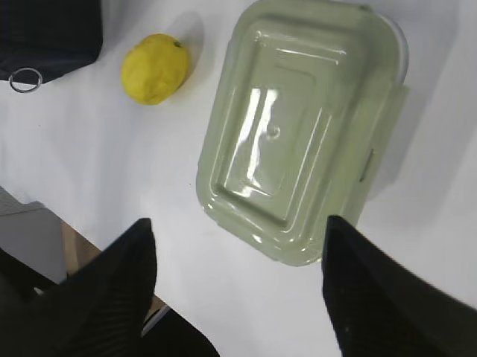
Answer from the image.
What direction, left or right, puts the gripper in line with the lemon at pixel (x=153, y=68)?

left

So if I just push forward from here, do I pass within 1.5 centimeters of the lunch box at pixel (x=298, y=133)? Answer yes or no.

no

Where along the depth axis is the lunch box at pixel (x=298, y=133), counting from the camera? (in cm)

20.4 centimeters

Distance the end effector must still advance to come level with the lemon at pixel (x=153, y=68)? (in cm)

20.0 centimeters

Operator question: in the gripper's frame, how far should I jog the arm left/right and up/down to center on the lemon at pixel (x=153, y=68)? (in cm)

6.2 centimeters left, 2.2 centimeters up

